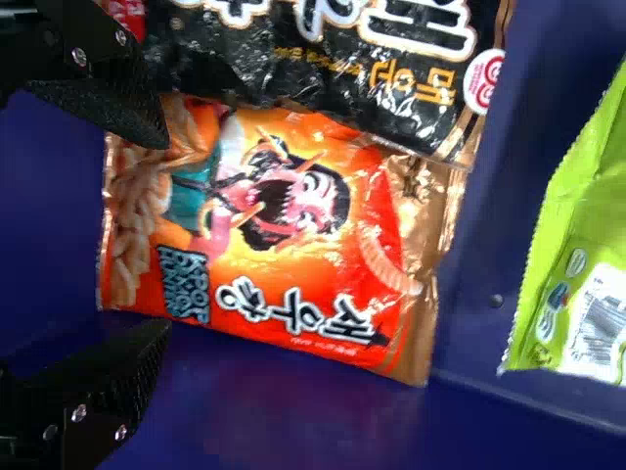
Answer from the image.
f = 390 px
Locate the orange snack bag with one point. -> 292,235
